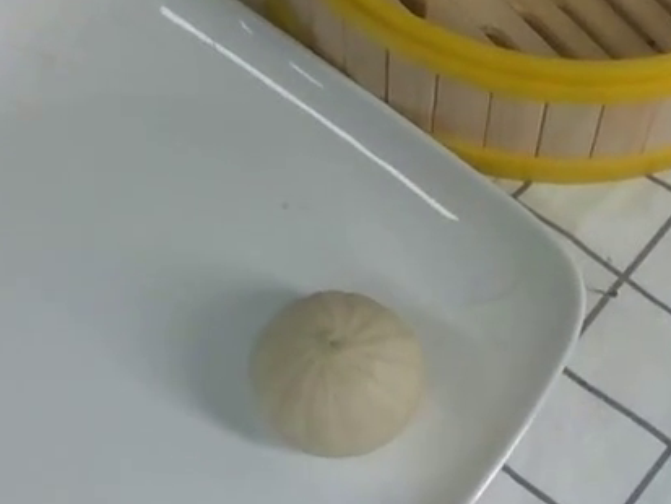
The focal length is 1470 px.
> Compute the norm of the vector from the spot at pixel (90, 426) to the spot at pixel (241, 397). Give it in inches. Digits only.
2
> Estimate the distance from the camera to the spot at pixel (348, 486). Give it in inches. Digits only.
18
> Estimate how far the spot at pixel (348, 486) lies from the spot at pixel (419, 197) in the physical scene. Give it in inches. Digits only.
4
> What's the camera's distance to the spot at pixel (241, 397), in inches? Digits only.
19
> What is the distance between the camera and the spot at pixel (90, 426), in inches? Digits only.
19
